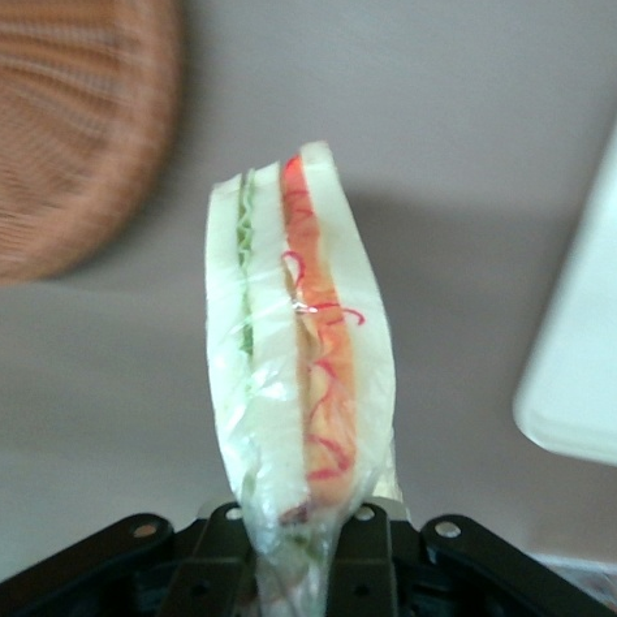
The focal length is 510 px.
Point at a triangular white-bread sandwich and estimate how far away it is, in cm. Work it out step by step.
Pixel: (301, 366)
Edge pixels: (207, 346), (387, 323)
Size in pixels = sqrt((387 - 207)^2 + (346 - 323)^2) = 181 px
Real size ≈ 4.5 cm
Depth = focal length * real size / size in pixels = 510 * 4.5 / 181 = 12.7 cm
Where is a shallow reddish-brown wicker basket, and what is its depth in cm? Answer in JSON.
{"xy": [55, 83], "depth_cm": 29.4}
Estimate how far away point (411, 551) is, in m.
0.110
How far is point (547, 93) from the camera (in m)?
0.288
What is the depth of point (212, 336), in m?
0.125
